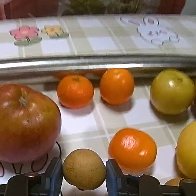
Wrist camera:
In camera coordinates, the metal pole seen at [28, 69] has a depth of 22.4 cm.
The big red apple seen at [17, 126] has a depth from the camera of 15.0 cm.
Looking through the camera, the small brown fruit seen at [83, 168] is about 12.6 cm away.
